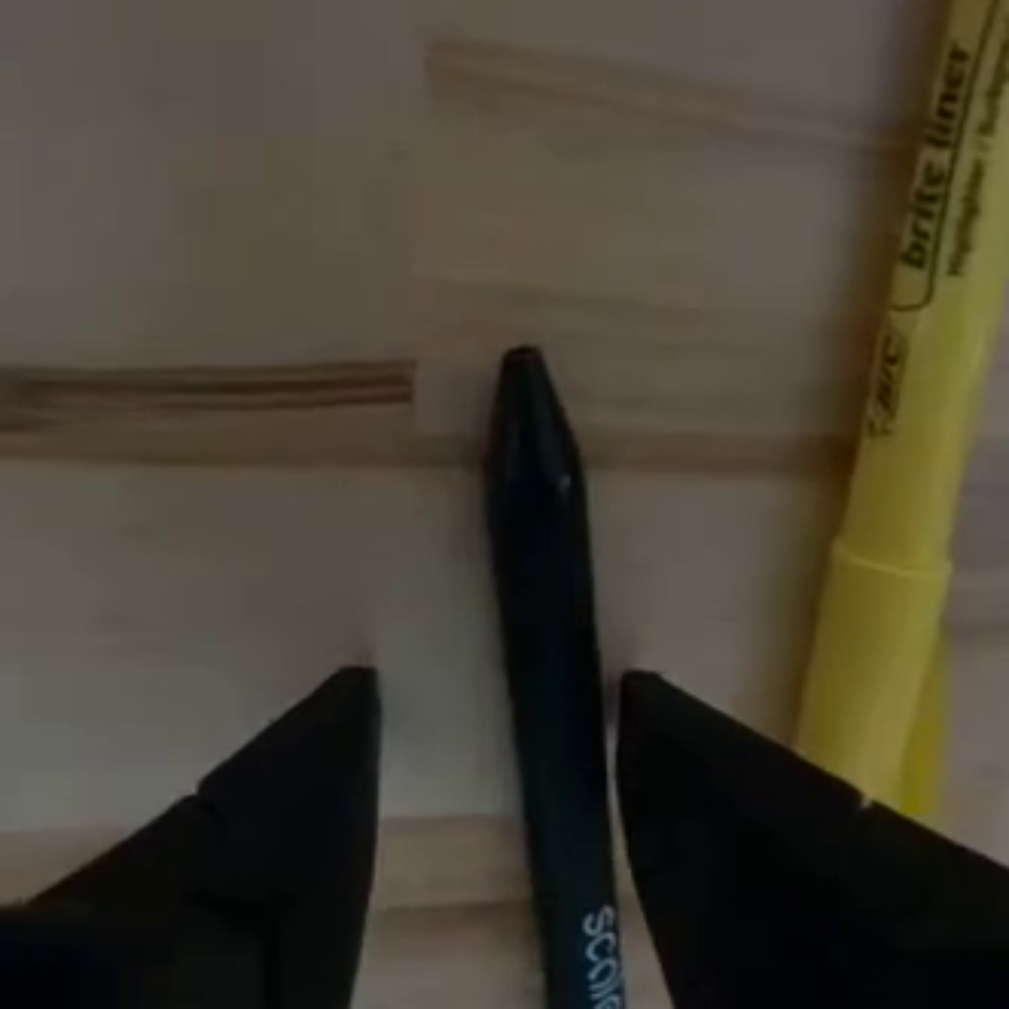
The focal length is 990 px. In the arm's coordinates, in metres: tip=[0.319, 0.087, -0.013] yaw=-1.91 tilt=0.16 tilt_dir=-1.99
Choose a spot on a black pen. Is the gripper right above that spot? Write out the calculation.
Black pen: at (538, 492)
Going straight down, the gripper lands at: (509, 719)
Offset right in the image ≈ 0.000 m
Offset up in the image ≈ 0.029 m
Image right, in the arm's axes = (cos(yaw), sin(yaw)) = (cos(-1.91), sin(-1.91)) = (-0.333, -0.943)
Image up, in the arm's axes = (-sin(yaw), cos(yaw)) = (0.943, -0.333)
Move = offset right × image right + offset up × image up = 0.000 × (-0.333, -0.943) + 0.029 × (0.943, -0.333) = (0.027, -0.010) m
New position = tip + move = (0.319, 0.087) + (0.027, -0.010) = (0.346, 0.077) m
Length of the move = √(0.027² + (-0.010)²) = 0.029 m
Lined up (within 0.02 m)? 0.029 ≥ 0.02, so no
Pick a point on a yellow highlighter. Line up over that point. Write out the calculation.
Yellow highlighter: at (876, 687)
Going straight down, the gripper lands at: (509, 719)
Offset right in the image ≈ 0.036 m
Offset up in the image ≈ 0.006 m
Image right, in the arm's axes = (cos(yaw), sin(yaw)) = (cos(-1.91), sin(-1.91)) = (-0.333, -0.943)
Image up, in the arm's axes = (-sin(yaw), cos(yaw)) = (0.943, -0.333)
Move = offset right × image right + offset up × image up = 0.036 × (-0.333, -0.943) + 0.006 × (0.943, -0.333) = (-0.006, -0.036) m
New position = tip + move = (0.319, 0.087) + (-0.006, -0.036) = (0.313, 0.051) m
Length of the move = √((-0.006)² + (-0.036)²) = 0.036 m
Lined up to begin with (within 0.02 m)? 0.036 ≥ 0.02, so no
